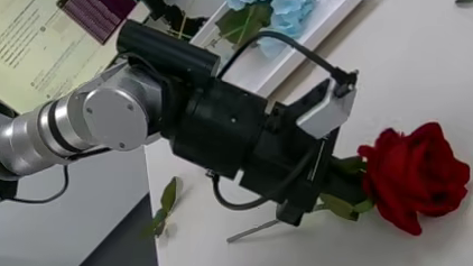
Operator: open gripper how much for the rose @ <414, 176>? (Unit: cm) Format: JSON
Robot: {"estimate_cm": 7.8}
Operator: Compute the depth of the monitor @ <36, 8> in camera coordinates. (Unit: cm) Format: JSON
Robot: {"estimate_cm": 198.1}
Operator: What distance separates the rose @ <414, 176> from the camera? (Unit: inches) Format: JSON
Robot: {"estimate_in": 14.0}
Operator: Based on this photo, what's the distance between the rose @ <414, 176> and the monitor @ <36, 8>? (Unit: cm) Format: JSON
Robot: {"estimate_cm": 198.1}
